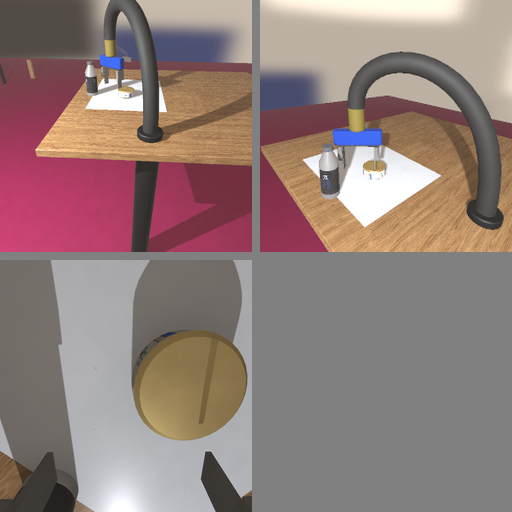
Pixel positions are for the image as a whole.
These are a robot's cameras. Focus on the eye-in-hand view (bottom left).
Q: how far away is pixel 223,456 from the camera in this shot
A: About 0.183 metres.
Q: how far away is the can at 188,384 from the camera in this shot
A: About 0.121 metres.
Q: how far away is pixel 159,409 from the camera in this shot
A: About 0.126 metres.
